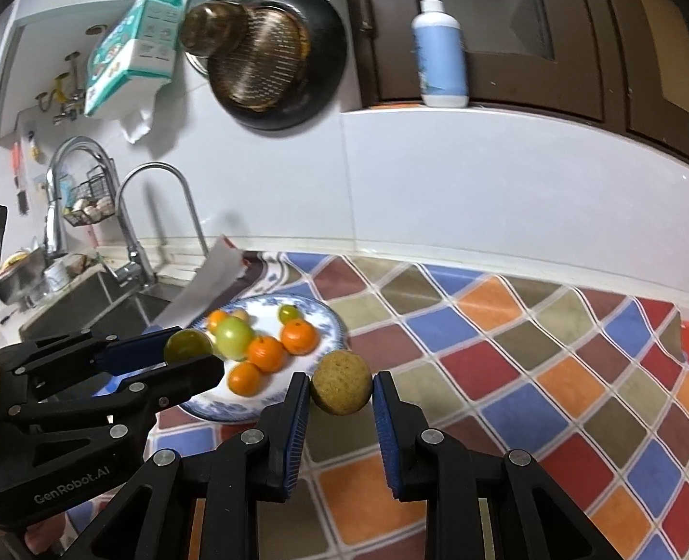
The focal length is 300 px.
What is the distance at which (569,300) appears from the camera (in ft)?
0.974

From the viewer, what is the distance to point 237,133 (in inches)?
16.21

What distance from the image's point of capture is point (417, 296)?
1.266 feet

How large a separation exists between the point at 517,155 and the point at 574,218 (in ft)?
0.352

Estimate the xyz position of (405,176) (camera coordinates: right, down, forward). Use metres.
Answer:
(0.077, -0.132, 0.358)

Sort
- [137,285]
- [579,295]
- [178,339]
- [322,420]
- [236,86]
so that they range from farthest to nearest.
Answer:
[137,285]
[236,86]
[579,295]
[322,420]
[178,339]

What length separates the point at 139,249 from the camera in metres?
0.548

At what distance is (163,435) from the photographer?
0.747ft

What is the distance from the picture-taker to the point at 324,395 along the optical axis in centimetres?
10.8

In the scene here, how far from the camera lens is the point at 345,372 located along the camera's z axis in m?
0.111

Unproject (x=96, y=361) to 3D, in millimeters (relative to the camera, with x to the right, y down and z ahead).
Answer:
(-133, 40, 112)

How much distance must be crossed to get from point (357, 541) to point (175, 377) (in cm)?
16.4

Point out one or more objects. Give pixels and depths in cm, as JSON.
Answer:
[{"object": "green fruit", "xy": [187, 345], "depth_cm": 13.7}, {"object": "plate", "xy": [332, 323], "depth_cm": 34.7}, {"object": "brownish-yellow rough round fruit", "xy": [340, 382], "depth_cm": 10.9}]

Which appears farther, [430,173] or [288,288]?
[288,288]

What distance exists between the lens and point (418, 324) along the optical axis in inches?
13.59

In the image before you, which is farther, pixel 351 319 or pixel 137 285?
pixel 137 285

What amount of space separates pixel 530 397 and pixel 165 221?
2.442 feet

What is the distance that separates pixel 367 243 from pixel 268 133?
0.734ft
